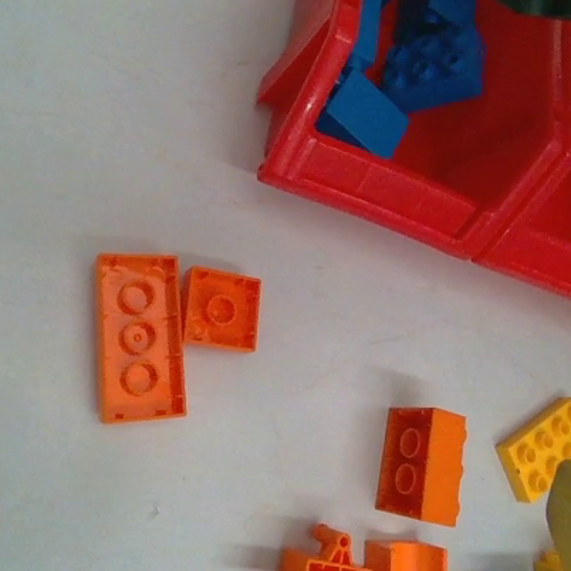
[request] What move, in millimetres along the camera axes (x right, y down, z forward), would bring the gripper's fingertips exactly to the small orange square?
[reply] (-18, -25, 144)
